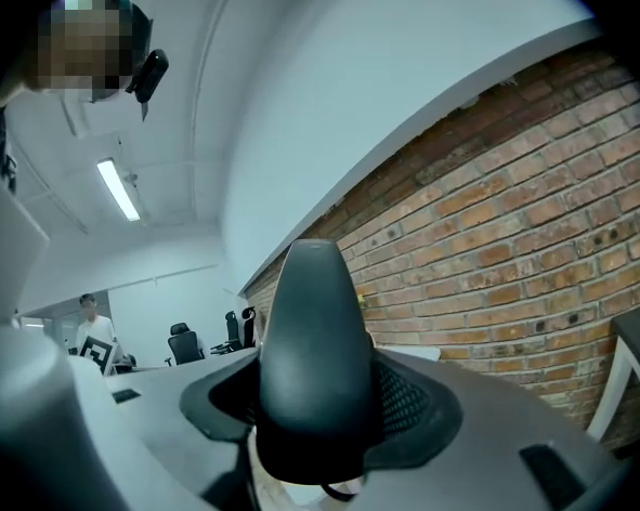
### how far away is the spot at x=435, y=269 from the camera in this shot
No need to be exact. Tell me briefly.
The distance between the lens and the spot at x=435, y=269 is 0.4 m.

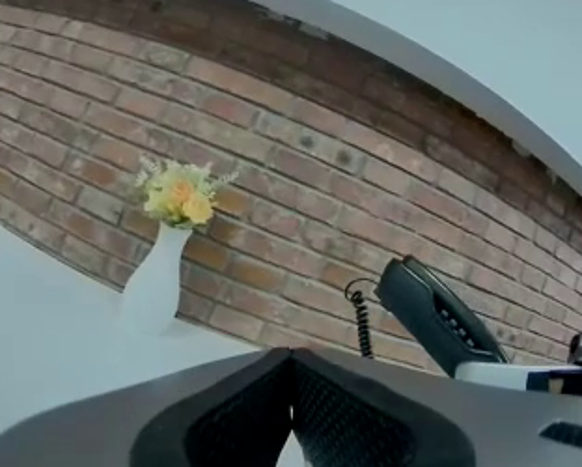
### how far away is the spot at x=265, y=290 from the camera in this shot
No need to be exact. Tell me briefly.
The distance between the lens and the spot at x=265, y=290 is 0.6 m.

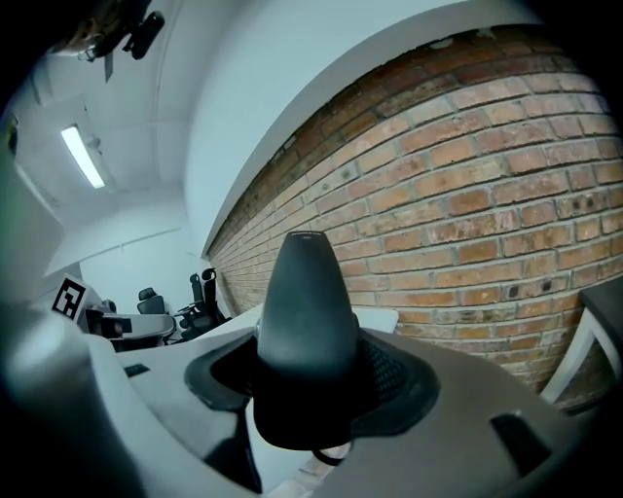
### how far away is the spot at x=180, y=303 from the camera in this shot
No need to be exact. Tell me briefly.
The distance between the lens and the spot at x=180, y=303 is 2.0 m.

